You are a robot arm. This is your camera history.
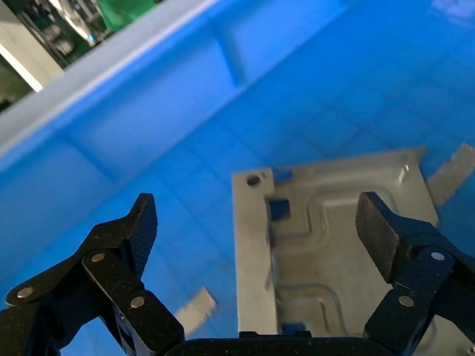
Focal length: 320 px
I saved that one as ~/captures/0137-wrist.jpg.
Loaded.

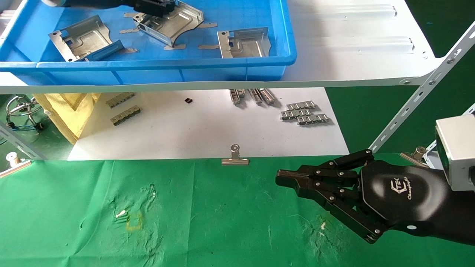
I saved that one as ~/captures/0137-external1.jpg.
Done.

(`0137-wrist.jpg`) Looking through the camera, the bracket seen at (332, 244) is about 21 centimeters away.
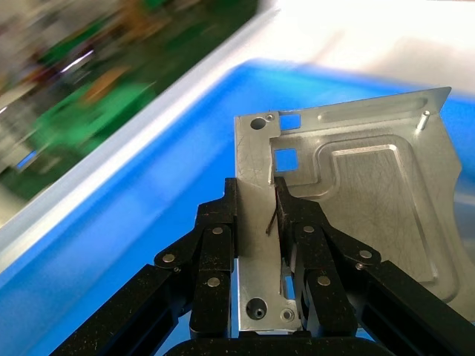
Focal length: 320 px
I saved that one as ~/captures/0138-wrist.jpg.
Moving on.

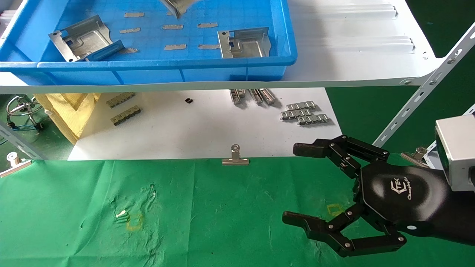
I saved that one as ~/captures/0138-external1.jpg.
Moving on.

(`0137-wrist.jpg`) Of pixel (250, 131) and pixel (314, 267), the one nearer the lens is pixel (314, 267).
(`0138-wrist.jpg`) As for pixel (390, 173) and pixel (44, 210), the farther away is pixel (44, 210).
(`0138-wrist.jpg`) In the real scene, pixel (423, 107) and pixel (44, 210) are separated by 31 centimeters, point to point.
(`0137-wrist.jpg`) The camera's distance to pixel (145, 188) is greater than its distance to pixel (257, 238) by 5 centimeters.
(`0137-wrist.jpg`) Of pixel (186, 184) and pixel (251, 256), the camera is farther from pixel (186, 184).
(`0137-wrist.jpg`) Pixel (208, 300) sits 21 centimeters from the camera.
